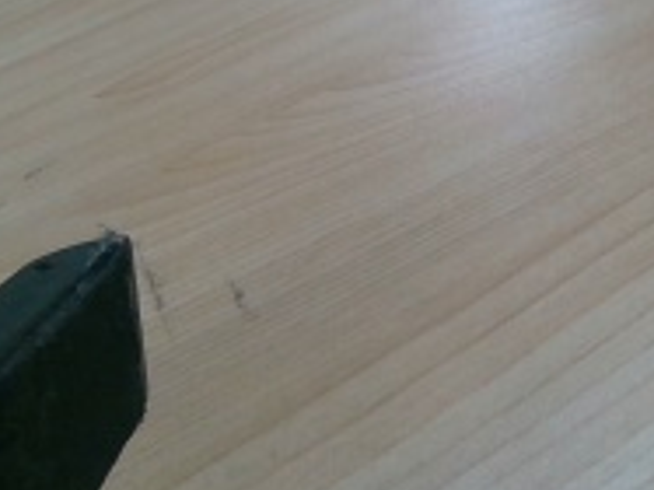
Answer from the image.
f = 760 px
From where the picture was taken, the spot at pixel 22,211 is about 0.26 m away.
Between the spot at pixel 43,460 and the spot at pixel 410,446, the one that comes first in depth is the spot at pixel 43,460.
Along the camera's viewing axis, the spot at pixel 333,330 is 0.21 m out.
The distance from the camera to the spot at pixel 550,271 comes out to 0.20 m.
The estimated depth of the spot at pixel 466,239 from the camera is 0.22 m.
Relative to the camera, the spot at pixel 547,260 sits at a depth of 0.21 m.
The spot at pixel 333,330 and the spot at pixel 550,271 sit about 0.06 m from each other.
